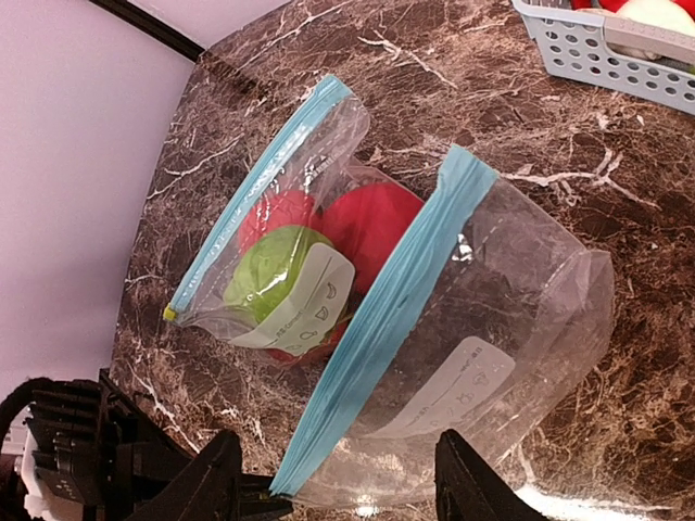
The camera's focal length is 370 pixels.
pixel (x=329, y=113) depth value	0.17 metres
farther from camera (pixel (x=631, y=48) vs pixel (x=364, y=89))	Pixel (x=364, y=89)
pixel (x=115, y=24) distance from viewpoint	0.58 metres
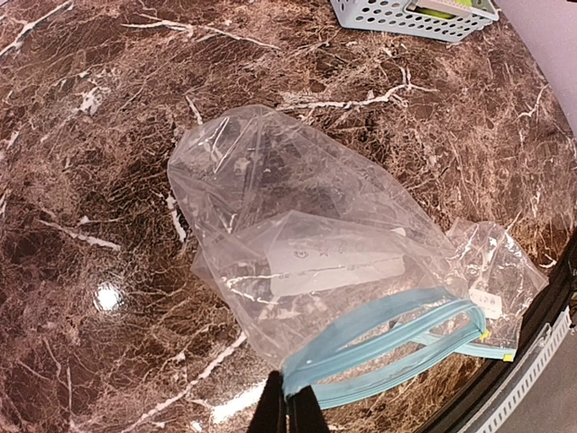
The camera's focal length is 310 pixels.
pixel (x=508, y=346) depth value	0.28 metres
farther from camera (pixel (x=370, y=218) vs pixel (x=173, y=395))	Pixel (x=370, y=218)
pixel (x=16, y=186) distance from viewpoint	0.21 metres
